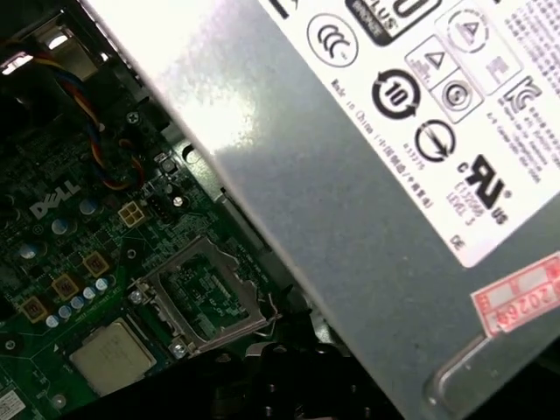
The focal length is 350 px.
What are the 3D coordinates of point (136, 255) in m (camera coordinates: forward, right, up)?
(0.181, -0.074, -0.020)

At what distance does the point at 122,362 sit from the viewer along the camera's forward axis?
17.4 centimetres

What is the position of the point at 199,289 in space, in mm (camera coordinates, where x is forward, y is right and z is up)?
(184, -42, -38)

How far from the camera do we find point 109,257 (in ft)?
0.588

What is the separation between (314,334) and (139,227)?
0.348ft

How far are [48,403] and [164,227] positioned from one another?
10.7 centimetres

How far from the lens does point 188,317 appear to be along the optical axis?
0.183 metres

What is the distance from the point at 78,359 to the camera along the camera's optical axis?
0.173 m

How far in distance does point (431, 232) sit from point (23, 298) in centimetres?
20.3

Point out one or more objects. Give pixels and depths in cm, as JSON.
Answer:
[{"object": "PSU", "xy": [367, 175], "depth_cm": 4.6}, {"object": "board", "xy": [52, 262], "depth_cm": 17.7}]

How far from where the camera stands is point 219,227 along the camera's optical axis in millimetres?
185

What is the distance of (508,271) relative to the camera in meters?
0.048

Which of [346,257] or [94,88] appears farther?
[94,88]

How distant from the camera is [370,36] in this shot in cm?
4.6

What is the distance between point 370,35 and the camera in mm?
46

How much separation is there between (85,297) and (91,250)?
24 millimetres

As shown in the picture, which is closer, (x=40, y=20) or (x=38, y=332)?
(x=40, y=20)

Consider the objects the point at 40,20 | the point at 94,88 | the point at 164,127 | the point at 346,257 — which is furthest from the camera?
the point at 164,127
